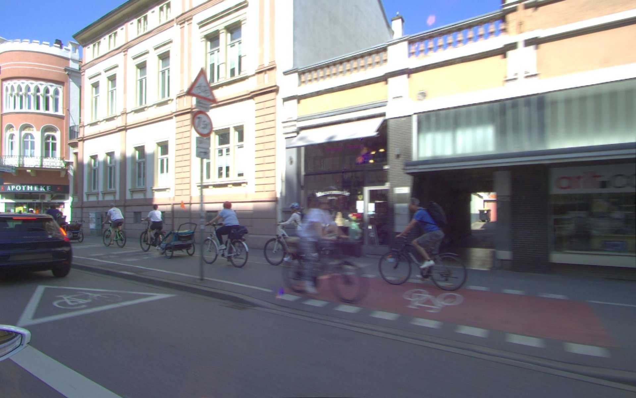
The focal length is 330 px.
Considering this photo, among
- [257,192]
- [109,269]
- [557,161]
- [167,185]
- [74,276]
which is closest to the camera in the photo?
[557,161]

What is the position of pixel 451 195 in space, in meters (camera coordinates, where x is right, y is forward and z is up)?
(5.85, 14.29, 0.39)

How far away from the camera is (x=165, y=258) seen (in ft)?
33.4

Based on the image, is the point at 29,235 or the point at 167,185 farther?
the point at 167,185

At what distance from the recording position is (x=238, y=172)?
45.3 feet

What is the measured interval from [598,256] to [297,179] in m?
8.58

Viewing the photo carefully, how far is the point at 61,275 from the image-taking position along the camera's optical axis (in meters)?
7.95

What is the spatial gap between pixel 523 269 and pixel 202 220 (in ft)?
40.0

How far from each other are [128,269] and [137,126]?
11.9 metres

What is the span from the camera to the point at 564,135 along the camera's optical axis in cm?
780

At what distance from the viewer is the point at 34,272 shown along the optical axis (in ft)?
27.2

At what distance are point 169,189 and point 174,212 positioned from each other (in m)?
1.16

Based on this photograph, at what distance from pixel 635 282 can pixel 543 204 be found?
2.29 metres

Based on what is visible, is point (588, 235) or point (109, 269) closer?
point (588, 235)

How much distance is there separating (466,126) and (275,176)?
6686mm

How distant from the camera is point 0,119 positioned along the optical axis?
29210 millimetres

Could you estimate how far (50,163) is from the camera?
29198mm

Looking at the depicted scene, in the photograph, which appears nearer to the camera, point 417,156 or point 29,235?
point 29,235

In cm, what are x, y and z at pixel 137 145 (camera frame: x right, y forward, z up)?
(-976, 1752, 308)

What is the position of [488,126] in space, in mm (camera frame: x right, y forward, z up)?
(4513, 8640, 2001)

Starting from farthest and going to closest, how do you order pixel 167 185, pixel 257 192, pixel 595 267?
pixel 167 185, pixel 257 192, pixel 595 267

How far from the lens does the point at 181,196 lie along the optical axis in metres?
15.2

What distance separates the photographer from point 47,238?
735cm
